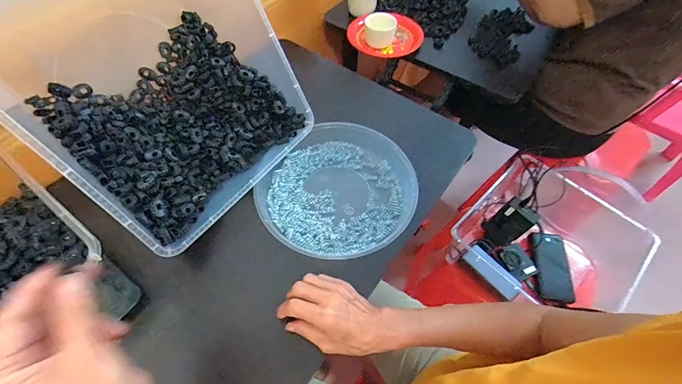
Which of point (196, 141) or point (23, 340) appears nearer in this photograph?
point (23, 340)

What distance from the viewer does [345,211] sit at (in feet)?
1.573

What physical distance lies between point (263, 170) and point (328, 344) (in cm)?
25.6

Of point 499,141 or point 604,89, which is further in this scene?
point 499,141

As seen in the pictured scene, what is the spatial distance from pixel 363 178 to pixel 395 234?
12.9cm

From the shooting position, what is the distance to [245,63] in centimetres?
49.1

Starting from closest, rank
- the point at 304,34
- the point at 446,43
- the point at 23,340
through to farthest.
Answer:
1. the point at 23,340
2. the point at 446,43
3. the point at 304,34

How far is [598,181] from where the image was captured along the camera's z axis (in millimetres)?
650

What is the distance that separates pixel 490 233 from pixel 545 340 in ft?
1.482

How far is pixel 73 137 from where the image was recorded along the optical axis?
360 millimetres

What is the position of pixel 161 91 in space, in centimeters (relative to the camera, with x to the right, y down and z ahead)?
(-26.4, -14.8, 45.8)

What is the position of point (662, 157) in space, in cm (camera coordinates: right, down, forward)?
(155.5, -16.9, 150.4)

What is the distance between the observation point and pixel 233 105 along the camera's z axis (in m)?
0.486

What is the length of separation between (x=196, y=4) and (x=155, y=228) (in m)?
0.326

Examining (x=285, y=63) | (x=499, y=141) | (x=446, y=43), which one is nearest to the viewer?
(x=285, y=63)

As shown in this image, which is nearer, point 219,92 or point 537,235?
point 219,92

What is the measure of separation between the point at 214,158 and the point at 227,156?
0.019m

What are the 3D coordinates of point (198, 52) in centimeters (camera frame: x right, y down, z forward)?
(-21.3, -20.9, 46.6)

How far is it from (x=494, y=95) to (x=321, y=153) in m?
0.410

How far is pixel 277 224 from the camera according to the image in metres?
0.455

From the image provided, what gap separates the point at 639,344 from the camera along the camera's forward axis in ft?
0.701

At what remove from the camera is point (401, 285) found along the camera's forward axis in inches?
45.58

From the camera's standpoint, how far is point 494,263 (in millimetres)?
677
